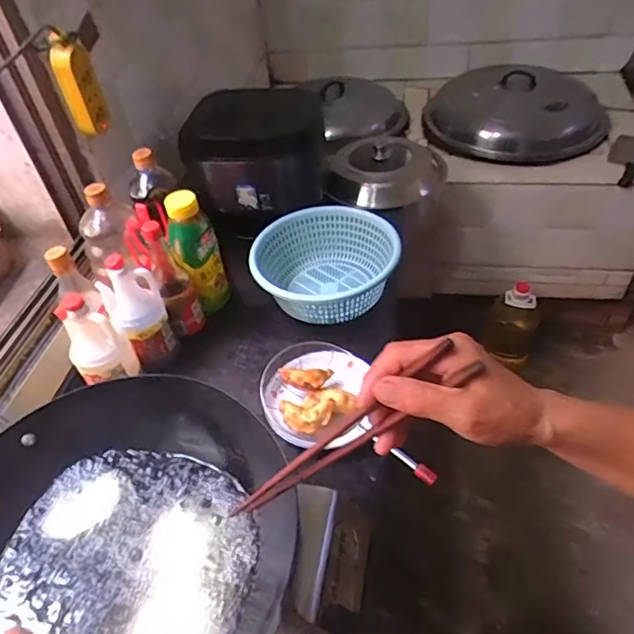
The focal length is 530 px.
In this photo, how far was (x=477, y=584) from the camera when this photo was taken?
1351mm

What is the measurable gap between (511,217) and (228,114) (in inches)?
33.02

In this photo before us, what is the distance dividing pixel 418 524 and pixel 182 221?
0.995 meters

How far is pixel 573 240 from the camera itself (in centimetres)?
150.9

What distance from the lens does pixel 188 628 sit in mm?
480

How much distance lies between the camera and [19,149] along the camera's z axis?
3.108ft

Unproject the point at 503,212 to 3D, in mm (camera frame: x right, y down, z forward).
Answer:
(523, -294, 1477)

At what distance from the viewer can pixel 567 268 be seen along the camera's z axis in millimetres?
1588

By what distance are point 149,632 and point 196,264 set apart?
604 millimetres

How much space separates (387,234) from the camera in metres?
1.011

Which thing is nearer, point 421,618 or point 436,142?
point 421,618

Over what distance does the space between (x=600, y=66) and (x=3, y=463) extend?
2087 millimetres

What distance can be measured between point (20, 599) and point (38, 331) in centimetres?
46.6

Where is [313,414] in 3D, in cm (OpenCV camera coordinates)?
(-0.5, 14.5, 78.3)

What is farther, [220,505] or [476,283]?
[476,283]

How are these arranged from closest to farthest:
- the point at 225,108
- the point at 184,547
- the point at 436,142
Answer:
the point at 184,547 → the point at 225,108 → the point at 436,142

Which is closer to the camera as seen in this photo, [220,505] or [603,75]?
[220,505]

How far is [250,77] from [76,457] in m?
1.176

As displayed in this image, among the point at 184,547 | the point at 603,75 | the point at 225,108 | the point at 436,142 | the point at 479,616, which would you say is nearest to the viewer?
the point at 184,547

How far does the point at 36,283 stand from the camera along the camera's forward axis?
3.268 feet

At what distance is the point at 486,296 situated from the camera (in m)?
1.716

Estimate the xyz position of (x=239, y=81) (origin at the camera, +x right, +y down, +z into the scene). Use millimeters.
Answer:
(-210, -638, 1443)

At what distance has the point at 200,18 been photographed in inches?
48.99
